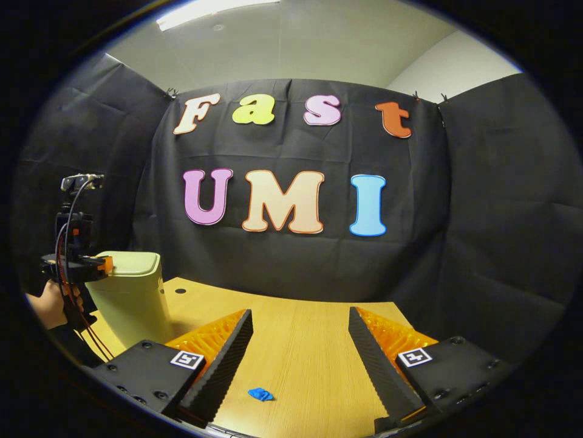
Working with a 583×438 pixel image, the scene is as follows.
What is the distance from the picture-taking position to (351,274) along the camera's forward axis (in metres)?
0.77

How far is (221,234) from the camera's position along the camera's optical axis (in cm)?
88.2

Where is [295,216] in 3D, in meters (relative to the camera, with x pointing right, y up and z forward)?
(0.017, 0.015, 0.835)

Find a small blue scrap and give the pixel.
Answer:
(261, 394)

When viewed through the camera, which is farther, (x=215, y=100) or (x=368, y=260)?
(x=215, y=100)

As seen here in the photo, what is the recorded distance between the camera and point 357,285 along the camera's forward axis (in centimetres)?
76.9

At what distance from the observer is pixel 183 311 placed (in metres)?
0.57

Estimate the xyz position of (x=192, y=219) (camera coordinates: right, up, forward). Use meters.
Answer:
(-0.487, 0.006, 0.909)

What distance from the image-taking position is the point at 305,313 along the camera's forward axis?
66.3 centimetres

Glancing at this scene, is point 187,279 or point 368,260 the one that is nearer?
point 368,260

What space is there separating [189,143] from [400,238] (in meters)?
1.21

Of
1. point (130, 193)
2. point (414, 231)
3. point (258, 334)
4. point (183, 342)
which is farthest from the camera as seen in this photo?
point (130, 193)

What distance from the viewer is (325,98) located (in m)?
0.88

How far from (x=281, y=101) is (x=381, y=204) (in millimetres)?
787

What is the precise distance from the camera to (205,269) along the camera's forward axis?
0.89 meters

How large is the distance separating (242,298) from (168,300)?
317 mm

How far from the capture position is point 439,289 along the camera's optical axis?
2.267 feet

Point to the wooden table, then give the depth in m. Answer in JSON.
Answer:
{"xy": [301, 359], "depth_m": 0.394}

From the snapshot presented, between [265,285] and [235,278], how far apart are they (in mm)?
146
